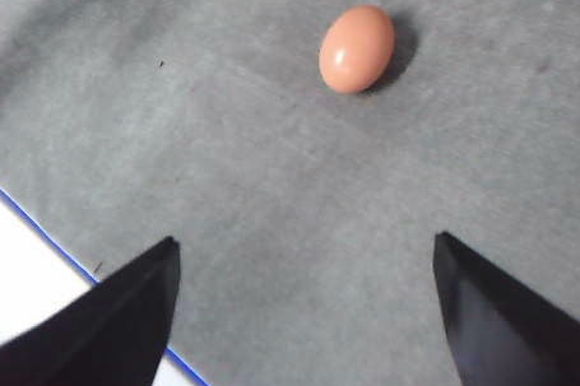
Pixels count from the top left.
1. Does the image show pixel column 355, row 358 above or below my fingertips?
Below
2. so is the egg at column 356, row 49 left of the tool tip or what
Nope
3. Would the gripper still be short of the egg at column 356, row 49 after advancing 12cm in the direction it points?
Yep
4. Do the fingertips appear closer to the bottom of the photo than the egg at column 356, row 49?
Yep
